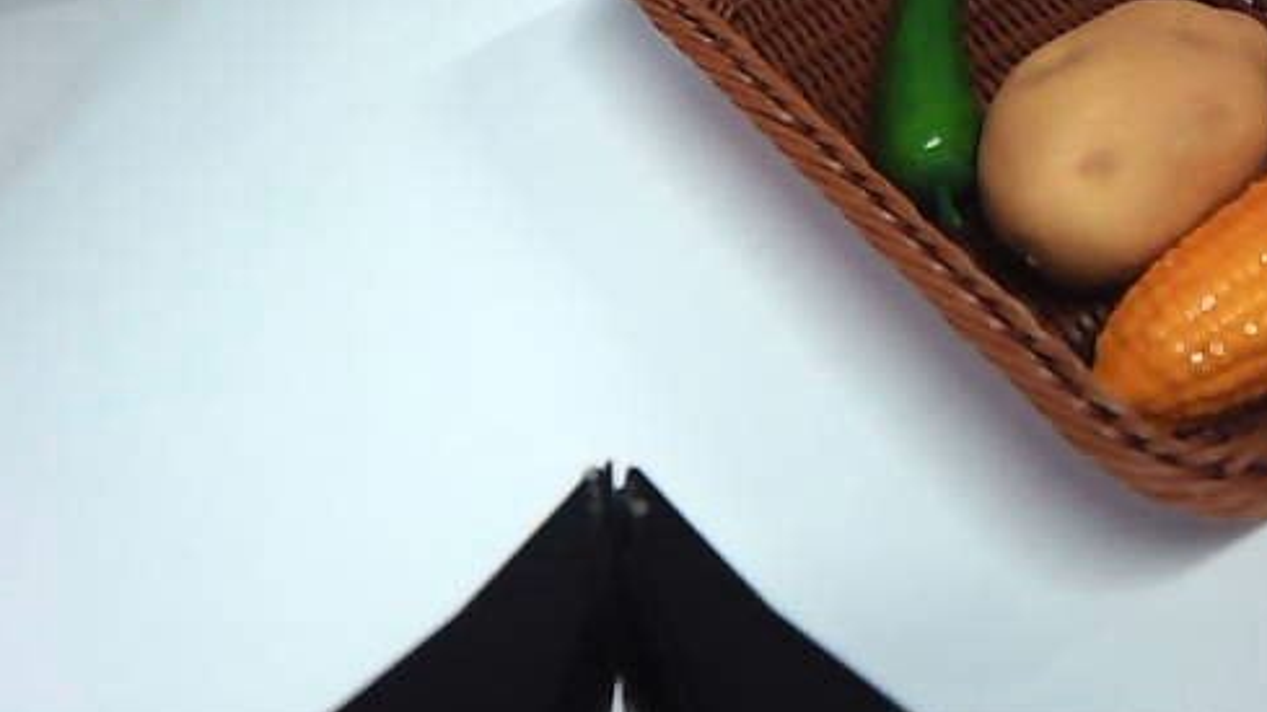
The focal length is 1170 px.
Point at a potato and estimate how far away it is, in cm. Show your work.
Pixel: (1128, 125)
Opposite edges: (997, 234), (1257, 23)
Span in the image = sqrt((1257 - 997)**2 + (234 - 23)**2) = 335 px
Real span ~ 8.8 cm
Depth = focal length * real span / span in the image = 1170 * 8.8 / 335 = 30.7 cm
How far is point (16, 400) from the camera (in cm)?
39.7
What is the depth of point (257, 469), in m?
0.364
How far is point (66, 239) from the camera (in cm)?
44.2
